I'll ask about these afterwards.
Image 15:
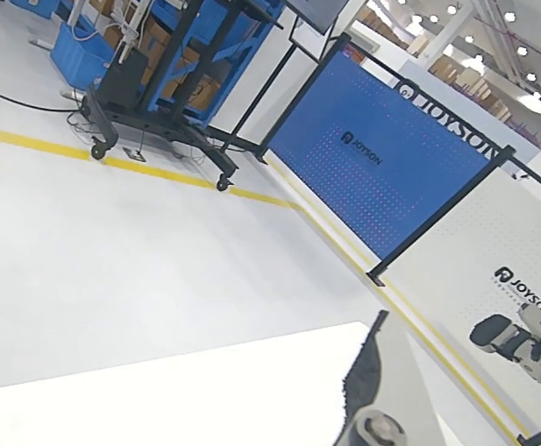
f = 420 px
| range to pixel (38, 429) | 26 centimeters. |
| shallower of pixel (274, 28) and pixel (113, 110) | Pixel (113, 110). |
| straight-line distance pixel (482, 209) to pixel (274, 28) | 183 centimeters. |
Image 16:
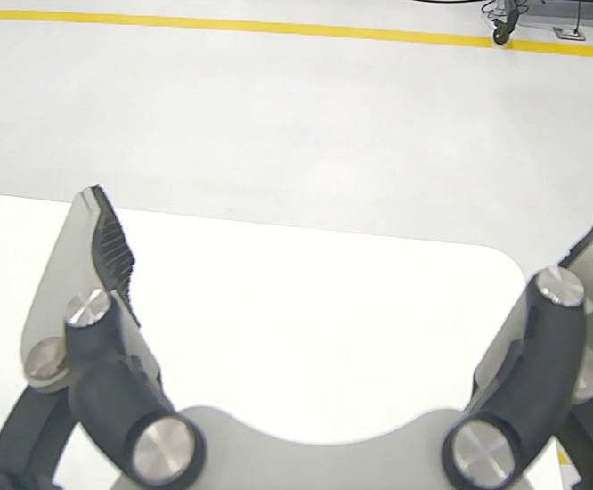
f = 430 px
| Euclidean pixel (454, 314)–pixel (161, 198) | 104 centimeters. |
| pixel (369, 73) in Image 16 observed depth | 149 centimeters. |
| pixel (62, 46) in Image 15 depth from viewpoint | 263 centimeters. |
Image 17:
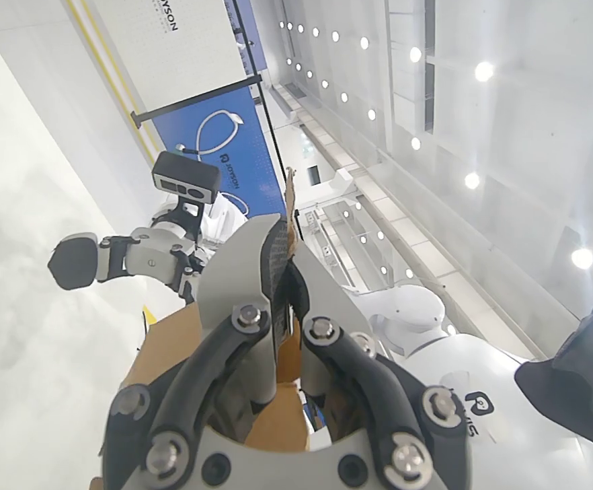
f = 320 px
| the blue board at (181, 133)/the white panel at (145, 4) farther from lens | The blue board. |
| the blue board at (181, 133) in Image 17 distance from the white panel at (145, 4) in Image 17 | 100 centimeters. |
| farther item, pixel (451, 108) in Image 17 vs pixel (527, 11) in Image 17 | Pixel (451, 108) in Image 17. |
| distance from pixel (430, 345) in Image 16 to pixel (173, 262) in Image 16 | 22 centimeters. |
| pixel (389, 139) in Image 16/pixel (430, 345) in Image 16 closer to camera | Pixel (430, 345) in Image 16. |
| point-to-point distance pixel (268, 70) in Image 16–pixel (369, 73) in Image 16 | 39 centimeters. |
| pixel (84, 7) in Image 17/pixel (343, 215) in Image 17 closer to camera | Pixel (84, 7) in Image 17. |
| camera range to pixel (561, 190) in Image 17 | 363 centimeters. |
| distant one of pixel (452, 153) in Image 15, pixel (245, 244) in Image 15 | Pixel (452, 153) in Image 15. |
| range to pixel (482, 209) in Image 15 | 314 centimeters. |
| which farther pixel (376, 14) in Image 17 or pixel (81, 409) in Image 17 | Pixel (376, 14) in Image 17. |
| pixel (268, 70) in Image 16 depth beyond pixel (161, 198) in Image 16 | 32 centimeters. |
